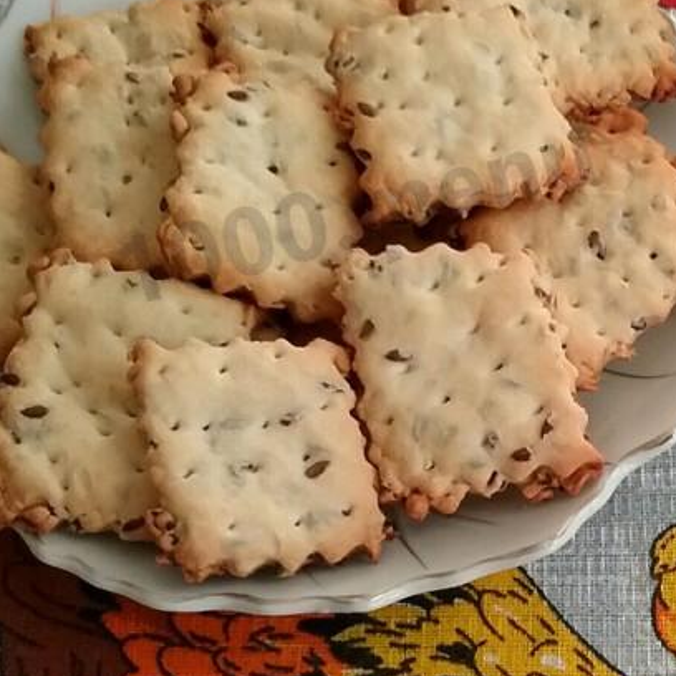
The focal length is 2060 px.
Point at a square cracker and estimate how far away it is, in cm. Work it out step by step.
Position in the image: (85, 396)
Opposite edges: (22, 522), (144, 274)
Apparent span = sqrt((144 - 22)**2 + (522 - 274)**2) = 276 px
Real span ~ 6.2 cm
Depth = focal length * real span / apparent span = 2060 * 6.2 / 276 = 46.3 cm
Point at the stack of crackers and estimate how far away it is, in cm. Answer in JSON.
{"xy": [302, 252], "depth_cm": 47.5}
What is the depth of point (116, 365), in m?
0.463
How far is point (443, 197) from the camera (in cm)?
47.6
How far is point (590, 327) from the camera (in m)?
0.470
